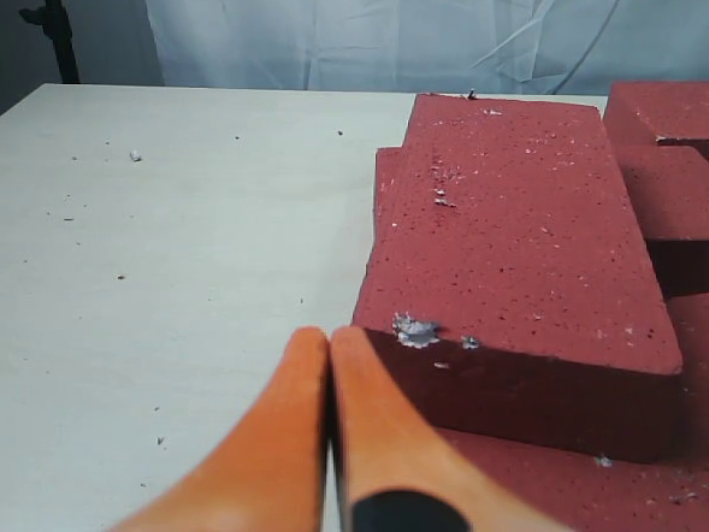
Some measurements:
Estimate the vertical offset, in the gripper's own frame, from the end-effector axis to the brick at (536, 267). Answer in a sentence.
For the arm to point straight at the brick at (536, 267), its up/down shift in the end effector's frame is 41 mm down.

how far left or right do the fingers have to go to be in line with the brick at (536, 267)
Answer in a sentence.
The lateral offset of the brick at (536, 267) from the gripper fingertips is 92 mm right.

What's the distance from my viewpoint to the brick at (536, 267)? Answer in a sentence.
The camera sees the brick at (536, 267) at a depth of 262 mm.

